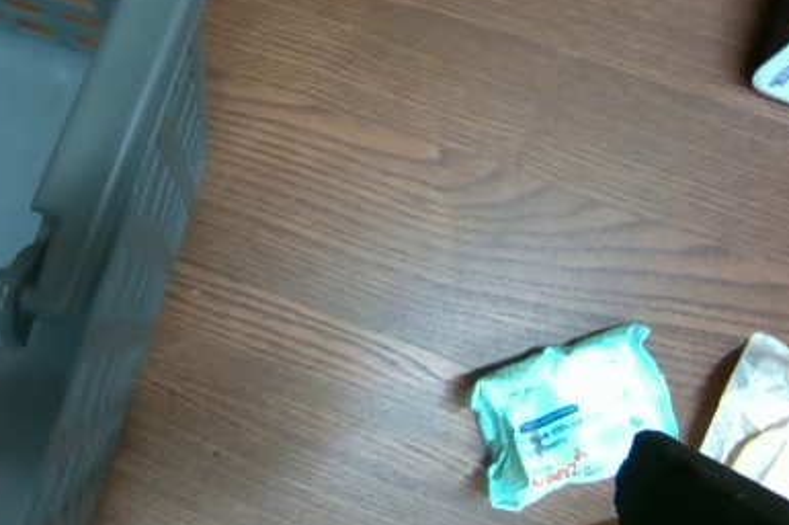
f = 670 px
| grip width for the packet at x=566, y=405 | 7.4 centimetres |
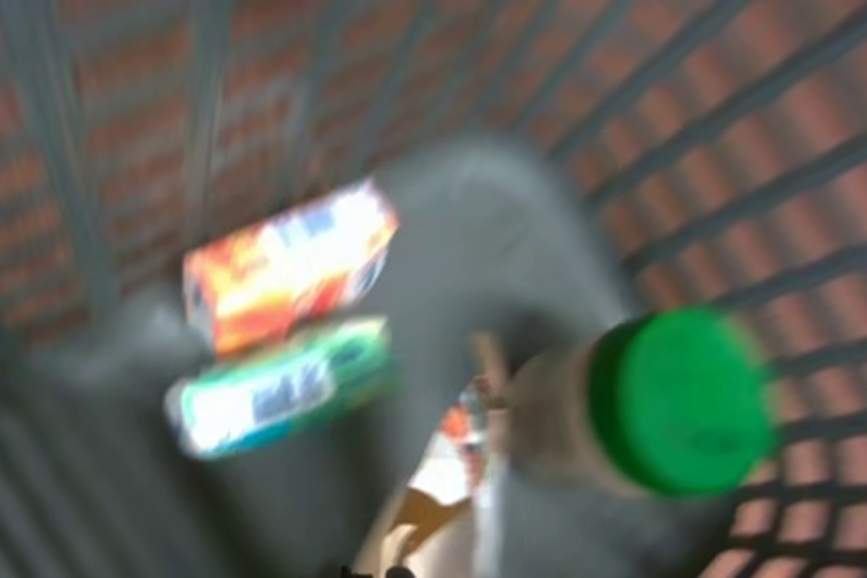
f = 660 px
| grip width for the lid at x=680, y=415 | 6.4 centimetres |
